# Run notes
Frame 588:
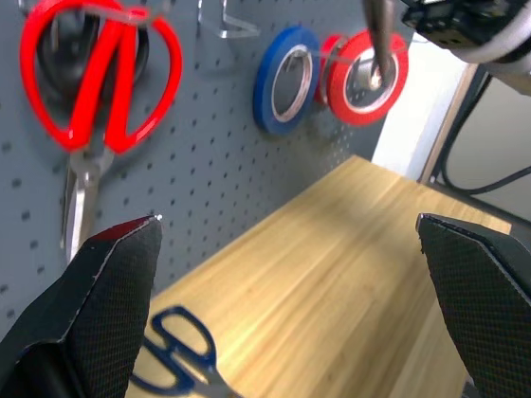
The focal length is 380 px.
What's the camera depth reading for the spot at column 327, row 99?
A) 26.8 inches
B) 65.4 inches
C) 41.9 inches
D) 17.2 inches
D)
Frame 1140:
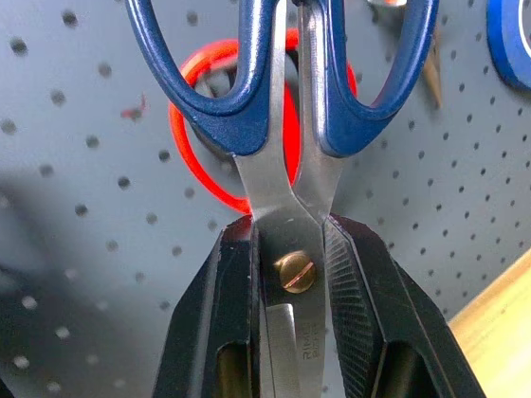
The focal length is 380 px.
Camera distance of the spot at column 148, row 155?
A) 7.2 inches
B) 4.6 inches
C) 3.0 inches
A)
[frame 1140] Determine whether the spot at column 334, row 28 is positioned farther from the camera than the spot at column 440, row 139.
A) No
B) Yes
A)
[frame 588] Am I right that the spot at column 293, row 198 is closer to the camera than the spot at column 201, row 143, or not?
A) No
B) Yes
A)
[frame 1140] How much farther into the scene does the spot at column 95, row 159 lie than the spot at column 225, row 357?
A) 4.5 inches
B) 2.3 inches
A)
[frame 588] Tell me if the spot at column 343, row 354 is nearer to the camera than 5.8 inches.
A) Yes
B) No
B)
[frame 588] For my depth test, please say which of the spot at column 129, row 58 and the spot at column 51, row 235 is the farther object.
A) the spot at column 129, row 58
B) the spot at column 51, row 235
B)
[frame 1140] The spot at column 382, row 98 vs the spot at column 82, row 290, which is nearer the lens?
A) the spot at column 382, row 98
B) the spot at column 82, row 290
A)
